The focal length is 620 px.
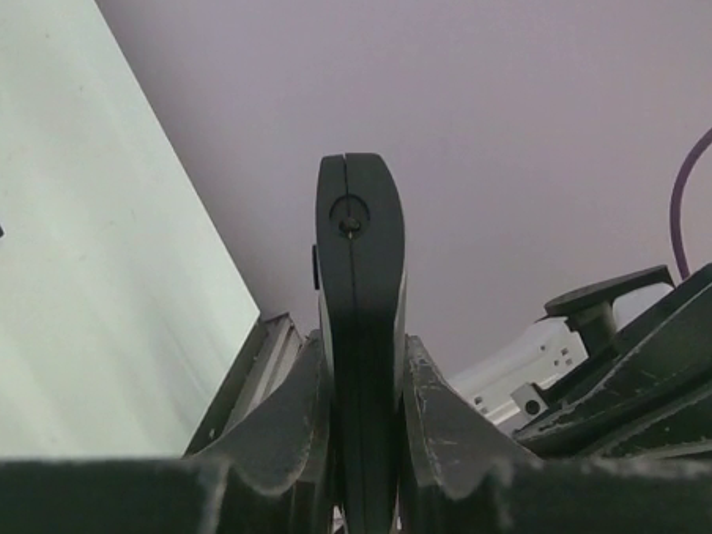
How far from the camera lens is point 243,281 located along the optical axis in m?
0.81

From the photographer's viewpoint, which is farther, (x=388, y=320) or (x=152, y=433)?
(x=152, y=433)

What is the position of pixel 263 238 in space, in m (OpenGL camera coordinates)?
(-0.117, 0.037, -0.789)

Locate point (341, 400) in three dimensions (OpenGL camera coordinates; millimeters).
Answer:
(-2, -22, -104)

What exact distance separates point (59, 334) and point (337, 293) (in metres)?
0.35

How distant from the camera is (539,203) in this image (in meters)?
0.75

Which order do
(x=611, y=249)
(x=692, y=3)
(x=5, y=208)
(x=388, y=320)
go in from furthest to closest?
(x=611, y=249)
(x=692, y=3)
(x=5, y=208)
(x=388, y=320)

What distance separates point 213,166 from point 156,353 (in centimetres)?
33.1

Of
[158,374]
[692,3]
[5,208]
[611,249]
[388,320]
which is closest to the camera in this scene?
[388,320]

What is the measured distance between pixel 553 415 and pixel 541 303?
63.0 centimetres

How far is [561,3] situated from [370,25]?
0.713 ft

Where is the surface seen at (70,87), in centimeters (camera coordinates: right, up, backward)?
(-24.4, 15.3, -52.7)

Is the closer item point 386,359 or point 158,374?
point 386,359

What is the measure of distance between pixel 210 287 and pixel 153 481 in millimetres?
619

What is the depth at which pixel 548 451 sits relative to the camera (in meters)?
0.17

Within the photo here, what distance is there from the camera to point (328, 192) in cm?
9.7

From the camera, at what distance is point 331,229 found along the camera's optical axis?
9.4cm

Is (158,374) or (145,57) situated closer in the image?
(158,374)

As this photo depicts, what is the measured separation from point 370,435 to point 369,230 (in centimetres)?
3.7

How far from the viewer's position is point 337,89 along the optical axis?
72.5 cm

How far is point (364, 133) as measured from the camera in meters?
0.74

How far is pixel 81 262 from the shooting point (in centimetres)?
44.4

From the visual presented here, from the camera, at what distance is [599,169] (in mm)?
732
